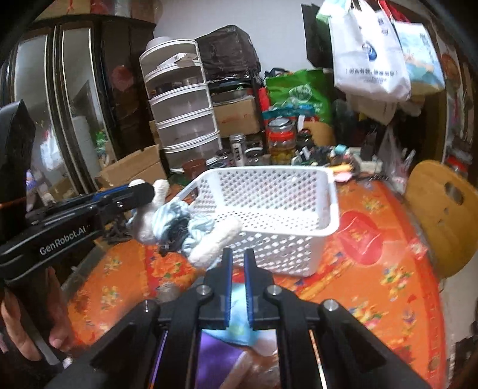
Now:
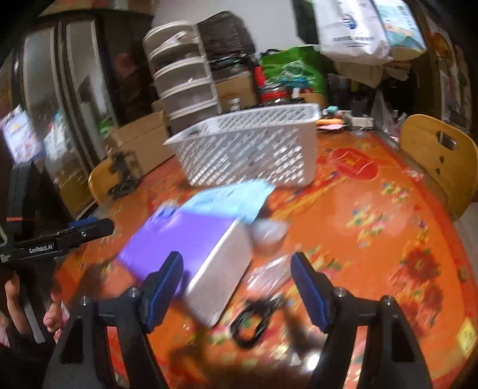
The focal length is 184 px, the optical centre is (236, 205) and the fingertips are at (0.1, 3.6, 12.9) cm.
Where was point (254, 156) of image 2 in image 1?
[261, 252]
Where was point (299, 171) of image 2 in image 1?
[304, 268]
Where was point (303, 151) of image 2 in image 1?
[312, 254]
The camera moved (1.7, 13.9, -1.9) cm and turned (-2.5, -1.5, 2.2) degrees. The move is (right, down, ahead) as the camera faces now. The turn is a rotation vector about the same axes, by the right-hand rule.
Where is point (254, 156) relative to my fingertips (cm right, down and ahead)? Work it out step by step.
Match in image 1: (261, 252)
Lens distortion: small
With the camera's turn undone = (261, 252) rotated by (2.5, 1.5, -2.2) degrees = (267, 243)
Shift in y = 243 - 156 = 87 px
Pixels from centre = 243 - 205 = 38 px
Depth = (focal length × move down - pixels from centre × move ahead) / shift = (184 × 13.9 - 38 × (-1.9)) / 87 = (2557.6 - (-72.2)) / 87 = 2629.8 / 87 = 30.2 cm
Right of the camera ≈ 3.1 cm
Down from the camera ≈ -8.3 cm
Offset = (right, down, depth) - fingertips = (3.1, -8.3, 30.2) - (0.1, 3.6, 12.9) = (3.0, -11.9, 17.3) cm
Between the fingers? no
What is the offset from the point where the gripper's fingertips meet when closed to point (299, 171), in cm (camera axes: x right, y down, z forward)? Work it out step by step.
Match in image 1: (304, 268)
Lens distortion: too large to triangulate
Estimated depth ≈ 28.8 cm
Right of the camera ≈ 10.3 cm
Down from the camera ≈ -5.6 cm
Offset = (right, down, depth) - fingertips = (10.3, -5.6, 28.8) - (0.1, 3.6, 12.9) = (10.2, -9.2, 15.9) cm
Between the fingers? no
